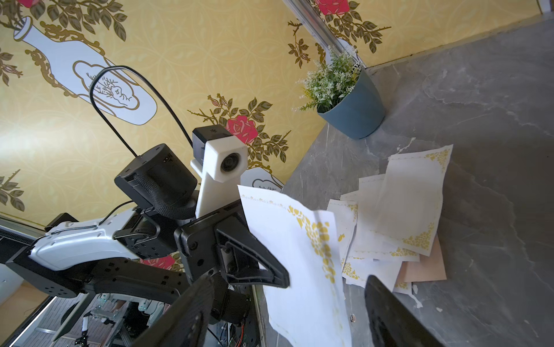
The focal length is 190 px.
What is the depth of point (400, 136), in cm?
40.8
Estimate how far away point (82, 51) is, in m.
0.53
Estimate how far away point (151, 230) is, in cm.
23.5
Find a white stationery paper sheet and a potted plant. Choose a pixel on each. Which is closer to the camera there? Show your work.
White stationery paper sheet: at (297, 232), depth ≈ 12.8 cm
Potted plant: at (341, 92), depth ≈ 41.9 cm
Compare the depths: 12.8 < 41.9
Closer: white stationery paper sheet
